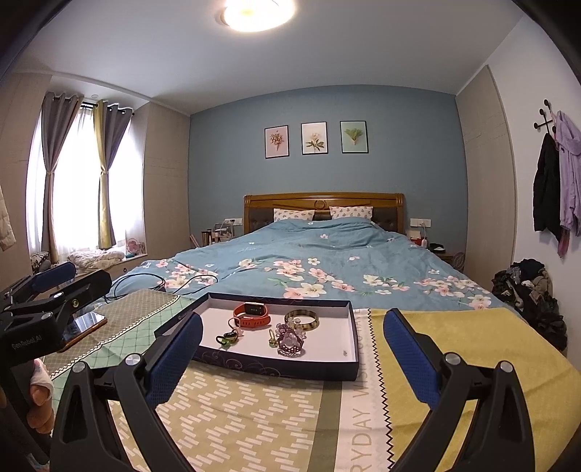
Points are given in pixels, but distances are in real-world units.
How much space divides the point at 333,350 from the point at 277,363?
0.329 ft

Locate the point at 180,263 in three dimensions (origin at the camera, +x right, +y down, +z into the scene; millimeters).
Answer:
(-646, 67, 1180)

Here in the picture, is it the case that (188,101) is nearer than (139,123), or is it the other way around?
(139,123)

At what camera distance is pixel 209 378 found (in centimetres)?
24.1

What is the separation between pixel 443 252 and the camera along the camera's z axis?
80.49 inches

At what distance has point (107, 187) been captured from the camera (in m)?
1.837

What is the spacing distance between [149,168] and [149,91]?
0.985m

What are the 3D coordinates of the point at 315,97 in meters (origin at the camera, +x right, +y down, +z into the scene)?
(0.288, -1.862, 2.215)

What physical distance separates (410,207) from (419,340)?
99.20 inches

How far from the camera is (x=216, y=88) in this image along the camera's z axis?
80.74 inches

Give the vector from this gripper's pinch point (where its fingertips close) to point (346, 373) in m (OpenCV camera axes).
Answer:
(0.066, 0.111, 0.106)

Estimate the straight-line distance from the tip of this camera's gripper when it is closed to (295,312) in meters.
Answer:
0.304

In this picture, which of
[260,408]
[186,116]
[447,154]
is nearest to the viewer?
[260,408]

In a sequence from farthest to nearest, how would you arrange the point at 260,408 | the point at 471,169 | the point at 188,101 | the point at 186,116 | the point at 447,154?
1. the point at 186,116
2. the point at 188,101
3. the point at 447,154
4. the point at 471,169
5. the point at 260,408

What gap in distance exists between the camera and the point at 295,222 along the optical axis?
86.84 inches

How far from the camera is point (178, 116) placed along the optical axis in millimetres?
2424

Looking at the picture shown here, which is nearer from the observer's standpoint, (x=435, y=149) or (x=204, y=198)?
(x=435, y=149)

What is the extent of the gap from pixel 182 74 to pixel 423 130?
274.6 cm

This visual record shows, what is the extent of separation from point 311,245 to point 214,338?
1161 mm

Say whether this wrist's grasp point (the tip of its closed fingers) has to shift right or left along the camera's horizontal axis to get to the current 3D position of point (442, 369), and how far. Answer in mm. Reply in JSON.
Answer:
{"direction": "right", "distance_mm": 53}

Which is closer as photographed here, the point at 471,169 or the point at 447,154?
the point at 471,169

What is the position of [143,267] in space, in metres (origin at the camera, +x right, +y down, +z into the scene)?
(-0.819, 0.090, 1.033)

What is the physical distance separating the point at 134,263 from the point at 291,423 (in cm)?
257.3

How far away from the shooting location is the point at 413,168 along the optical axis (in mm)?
2099

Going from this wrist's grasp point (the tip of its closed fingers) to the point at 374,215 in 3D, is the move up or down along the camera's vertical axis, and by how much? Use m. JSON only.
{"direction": "up", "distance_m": 0.403}

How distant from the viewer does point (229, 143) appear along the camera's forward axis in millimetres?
2606

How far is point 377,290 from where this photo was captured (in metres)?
0.760
